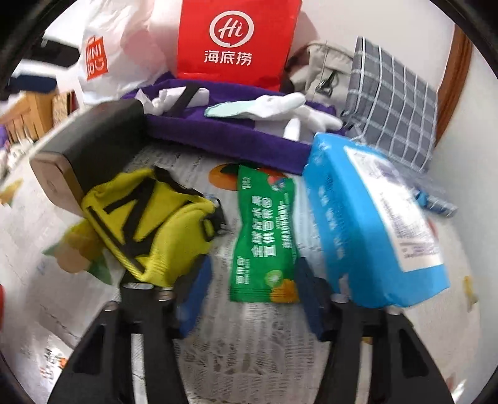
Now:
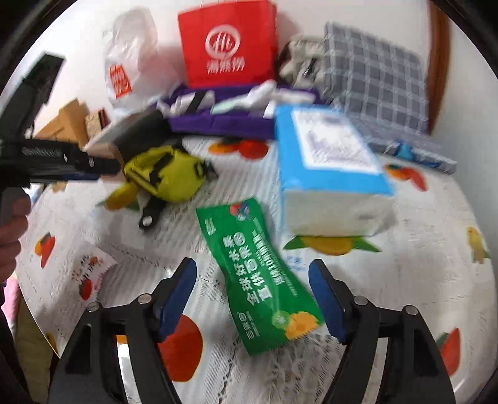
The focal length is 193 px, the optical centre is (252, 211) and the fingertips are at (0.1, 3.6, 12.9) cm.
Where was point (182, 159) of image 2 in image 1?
[184, 216]
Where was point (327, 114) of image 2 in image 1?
[378, 161]
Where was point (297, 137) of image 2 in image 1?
[371, 197]
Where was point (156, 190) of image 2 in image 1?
[139, 270]
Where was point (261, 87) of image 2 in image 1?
[285, 97]
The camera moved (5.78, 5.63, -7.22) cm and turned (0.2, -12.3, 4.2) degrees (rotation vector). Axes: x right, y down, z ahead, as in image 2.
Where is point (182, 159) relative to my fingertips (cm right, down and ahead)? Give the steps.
Same point in image 1: (184, 216)
Lens distortion: too large to triangulate
Depth: about 19.1 cm
Right of the camera: about -7.6 cm
Down from the camera: about -5.5 cm
From the fingertips = (right, down, depth) - fingertips = (-7.6, -5.5, 19.1) - (0.1, 3.6, 12.9) = (-7.7, -9.1, 6.2) cm
Between the fingers? no
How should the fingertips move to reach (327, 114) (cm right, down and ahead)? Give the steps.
Same point in image 1: (378, 161)
Lens distortion: too large to triangulate
Depth: about 19.3 cm
Right of the camera: about 8.8 cm
Down from the camera: about -11.3 cm
From the fingertips = (right, down, depth) - fingertips = (8.8, -11.3, 19.3) - (0.1, 3.6, 12.9) = (8.7, -14.9, 6.4) cm
Between the fingers? no
